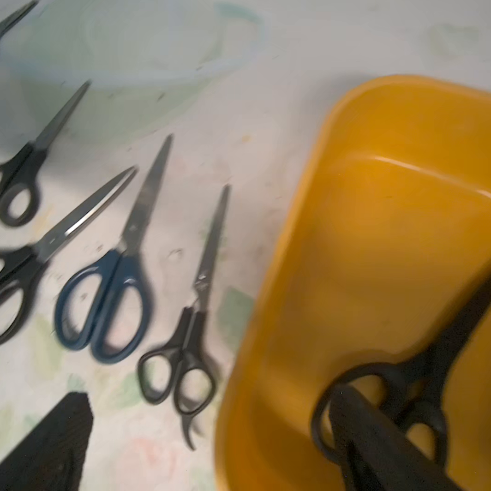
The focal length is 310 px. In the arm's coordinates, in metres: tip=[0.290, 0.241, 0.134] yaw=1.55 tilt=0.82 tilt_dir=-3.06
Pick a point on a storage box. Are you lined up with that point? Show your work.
Storage box: pixel (379, 224)
Spot straight below the gripper: (222, 372)
Gap right in the image ≈ 0.114 m
Gap up in the image ≈ 0.091 m
Image right, in the arm's axes = (cos(yaw), sin(yaw)) = (cos(1.55), sin(1.55)) = (0.021, 1.000)
Image up, in the arm's axes = (-sin(yaw), cos(yaw)) = (-1.000, 0.021)
Move = gap right × image right + gap up × image up = 0.114 × (0.021, 1.000) + 0.091 × (-1.000, 0.021) = (-0.089, 0.116) m
Goal = tip + move = (0.290, 0.241) + (-0.089, 0.116) = (0.201, 0.357) m
Distance to move = √((-0.089)² + 0.116²) = 0.146 m
Lined up (within 0.02 m)? 0.146 ≥ 0.02, so no
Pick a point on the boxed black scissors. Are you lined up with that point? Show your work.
Boxed black scissors: pixel (446, 330)
Spot straight below the gripper: (222, 372)
Gap right in the image ≈ 0.141 m
Gap up in the image ≈ 0.025 m
Image right, in the arm's axes = (cos(yaw), sin(yaw)) = (cos(1.55), sin(1.55)) = (0.021, 1.000)
Image up, in the arm's axes = (-sin(yaw), cos(yaw)) = (-1.000, 0.021)
Move = gap right × image right + gap up × image up = 0.141 × (0.021, 1.000) + 0.025 × (-1.000, 0.021) = (-0.022, 0.142) m
Goal = tip + move = (0.290, 0.241) + (-0.022, 0.142) = (0.268, 0.383) m
Distance to move = √((-0.022)² + 0.142²) = 0.144 m
Lined up (within 0.02 m)? 0.144 ≥ 0.02, so no
